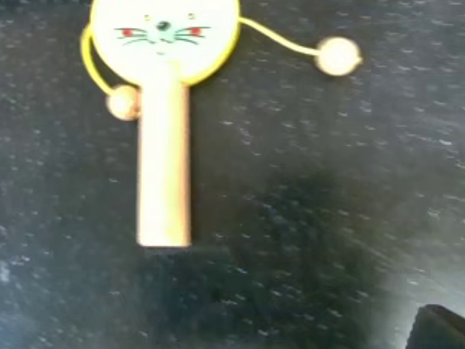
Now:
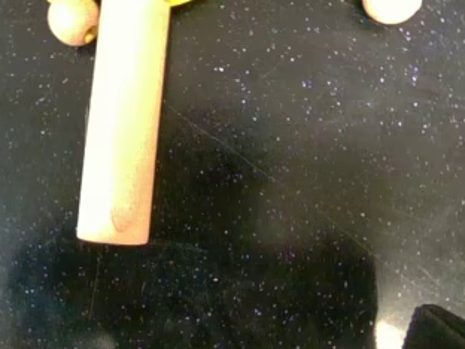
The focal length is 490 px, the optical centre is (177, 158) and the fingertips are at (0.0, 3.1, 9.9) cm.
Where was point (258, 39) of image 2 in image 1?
[252, 99]
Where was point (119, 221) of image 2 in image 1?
[166, 230]
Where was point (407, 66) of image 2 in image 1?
[360, 102]
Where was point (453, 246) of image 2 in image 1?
[418, 229]
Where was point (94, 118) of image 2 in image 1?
[143, 165]
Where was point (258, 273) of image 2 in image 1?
[274, 264]
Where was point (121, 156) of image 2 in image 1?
[163, 188]
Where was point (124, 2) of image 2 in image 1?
[154, 88]
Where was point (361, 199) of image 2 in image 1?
[342, 202]
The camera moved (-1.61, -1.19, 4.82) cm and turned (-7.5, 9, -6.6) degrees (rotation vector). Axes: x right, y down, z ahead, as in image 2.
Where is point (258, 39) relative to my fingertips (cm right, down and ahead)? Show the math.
Same point in image 1: (252, 99)
Lens distortion: small
Without the rotation = (252, 99) rotated by (7.5, -9, 6.6) degrees = (185, 38)
Shift in x = 185 - 258 = -73 px
Pixels from centre = 185 - 177 = 8 px
Depth = (focal length × move right - pixels from centre × move ahead) / shift = (490 × (-1.61) - 8 × 4.82) / (-73) = (-788.9 - 38.56) / (-73) = -827.46 / (-73) = 11.3 cm
Right of the camera = (x - centre x) × depth / focal length = (258 - 177) × 11.3 / 490 = 1.9 cm
Down from the camera = (y - centre y) × depth / focal length = (39 - 158) × 11.3 / 490 = -2.7 cm
From the fingertips = (right, down, depth) - fingertips = (1.9, -2.7, 11.3) - (0.0, 3.1, 9.9) = (1.9, -5.8, 1.4) cm
Would closing now pinch that exact spot? no
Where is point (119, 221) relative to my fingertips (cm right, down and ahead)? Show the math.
Same point in image 1: (166, 230)
Lens distortion: small
Without the rotation = (166, 230) rotated by (7.5, -9, 6.6) degrees = (84, 160)
Shift in y = 160 - 221 = -61 px
Pixels from centre = 160 - 158 = 2 px
Depth = (focal length × move down - pixels from centre × move ahead) / shift = (490 × (-1.19) - 2 × 4.82) / (-61) = (-583.1 - 9.64) / (-61) = -592.74 / (-61) = 9.7 cm
Right of the camera = (x - centre x) × depth / focal length = (119 - 177) × 9.7 / 490 = -1.1 cm
Down from the camera = (y - centre y) × depth / focal length = (221 - 158) × 9.7 / 490 = 1.2 cm
From the fingertips = (right, down, depth) - fingertips = (-1.1, 1.2, 9.7) - (0.0, 3.1, 9.9) = (-1.1, -1.9, -0.2) cm
Would closing now pinch that exact spot? maybe
